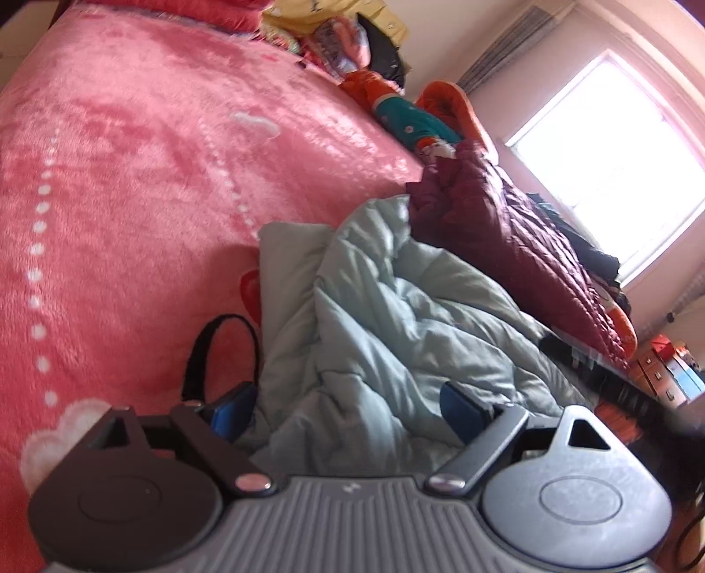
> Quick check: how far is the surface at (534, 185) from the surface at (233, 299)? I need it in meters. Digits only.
2.42
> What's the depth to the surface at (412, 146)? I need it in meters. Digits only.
0.93
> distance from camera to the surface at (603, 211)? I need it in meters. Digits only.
1.75
